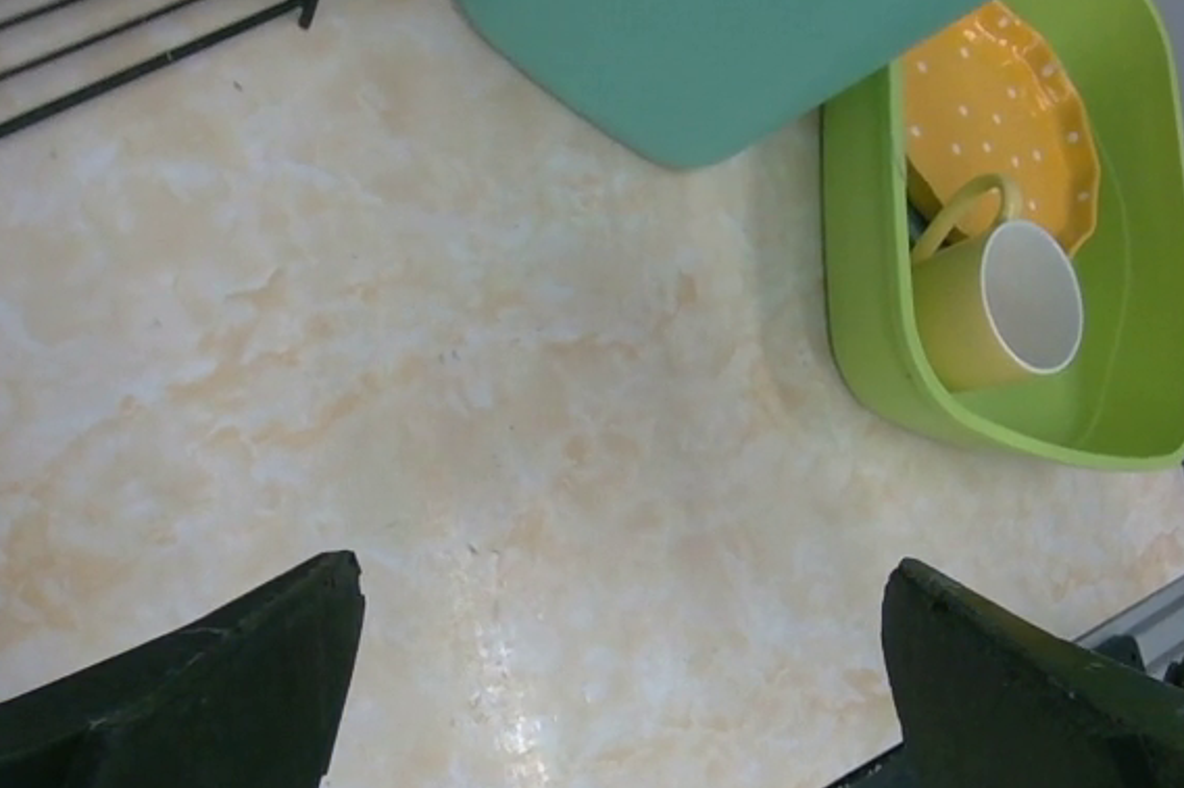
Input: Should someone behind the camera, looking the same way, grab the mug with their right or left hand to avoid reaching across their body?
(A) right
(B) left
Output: A
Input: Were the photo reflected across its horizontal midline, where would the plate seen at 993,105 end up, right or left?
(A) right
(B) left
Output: A
